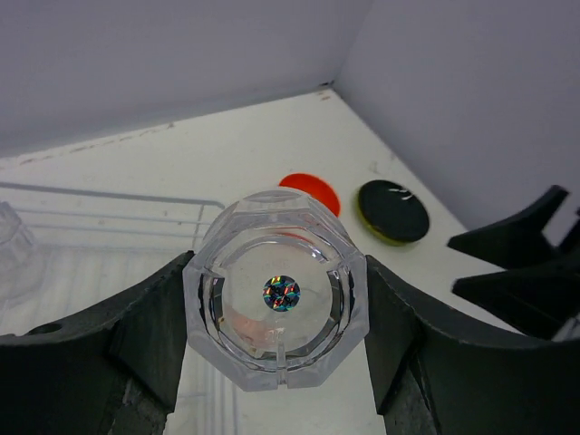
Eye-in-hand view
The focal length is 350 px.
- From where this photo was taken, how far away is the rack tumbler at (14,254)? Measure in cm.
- ~38.7 cm
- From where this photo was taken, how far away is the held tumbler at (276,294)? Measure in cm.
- ~11.9 cm
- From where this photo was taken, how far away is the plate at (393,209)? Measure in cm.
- ~69.1 cm
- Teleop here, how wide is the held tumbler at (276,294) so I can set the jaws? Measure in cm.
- ~6.3 cm
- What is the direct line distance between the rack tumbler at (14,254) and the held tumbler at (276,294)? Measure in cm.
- ~40.6 cm
